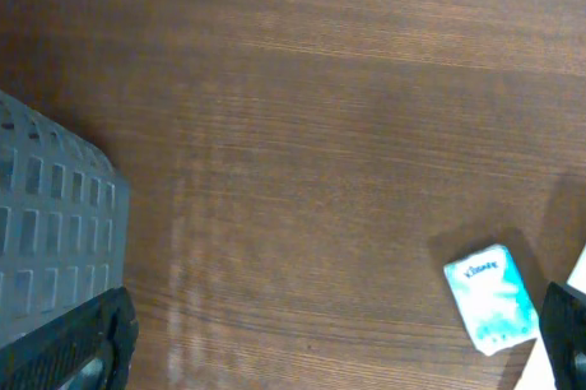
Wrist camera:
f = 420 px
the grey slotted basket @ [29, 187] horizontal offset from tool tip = left: 197 millimeters
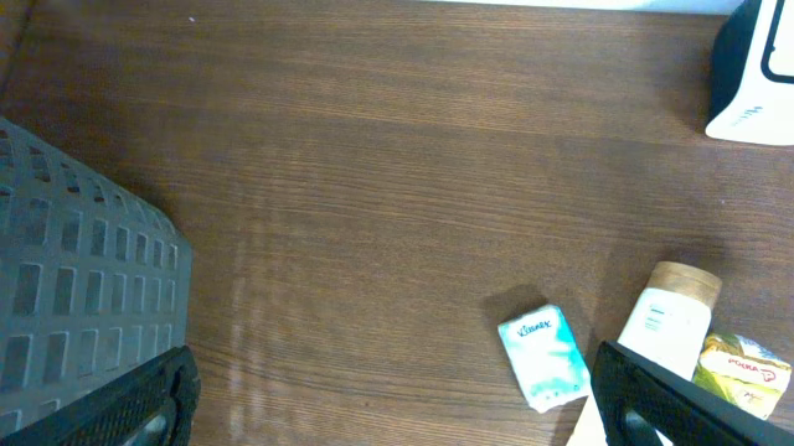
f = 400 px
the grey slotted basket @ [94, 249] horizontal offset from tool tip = left: 197 millimeters
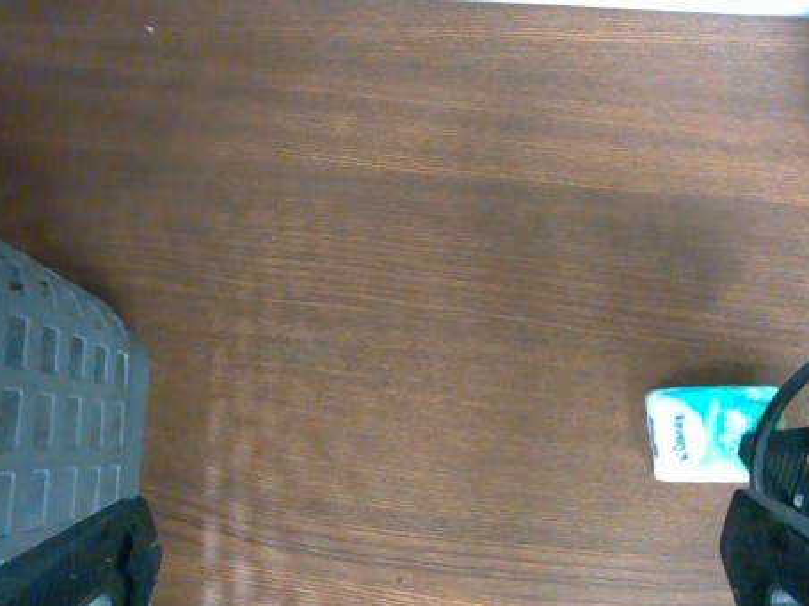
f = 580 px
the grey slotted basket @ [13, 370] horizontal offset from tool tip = left: 197 millimeters
